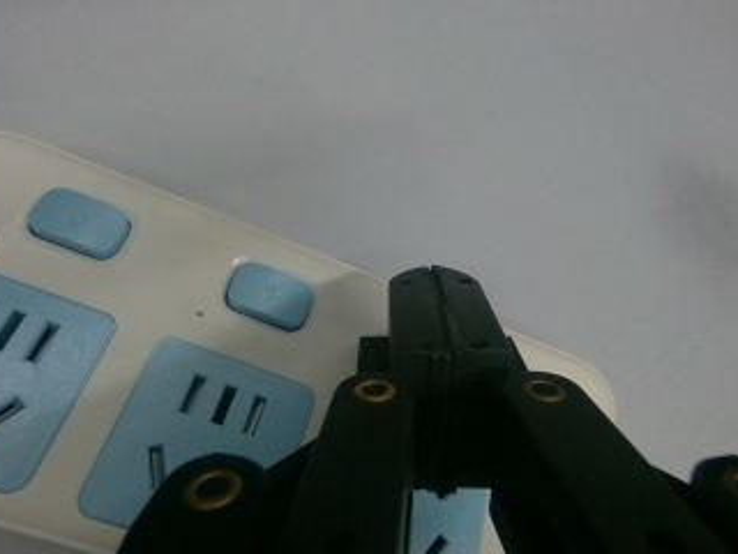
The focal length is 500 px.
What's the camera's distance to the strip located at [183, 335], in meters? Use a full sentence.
The camera sees the strip located at [183, 335] at a depth of 0.104 m.
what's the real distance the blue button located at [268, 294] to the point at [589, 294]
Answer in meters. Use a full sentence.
The distance separating the blue button located at [268, 294] and the point at [589, 294] is roughly 0.121 m.
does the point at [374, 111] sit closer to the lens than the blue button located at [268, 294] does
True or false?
false
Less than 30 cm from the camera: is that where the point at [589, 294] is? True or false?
true
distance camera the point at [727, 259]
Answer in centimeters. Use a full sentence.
The point at [727, 259] sits 20.6 cm from the camera.
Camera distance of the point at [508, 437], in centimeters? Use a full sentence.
The depth of the point at [508, 437] is 7.2 cm.
